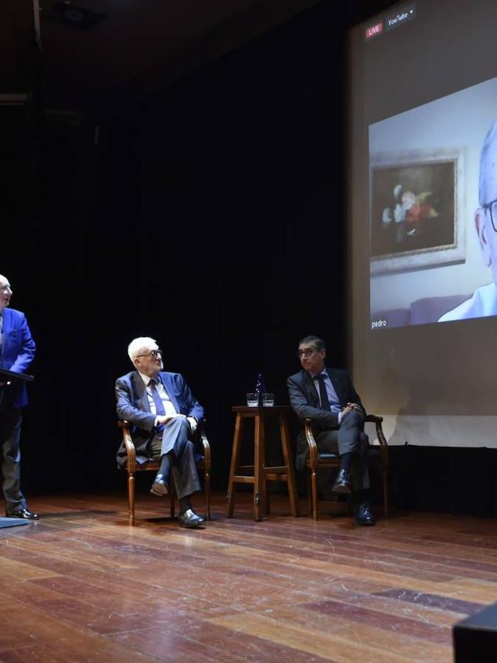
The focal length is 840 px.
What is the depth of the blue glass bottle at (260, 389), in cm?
480.5
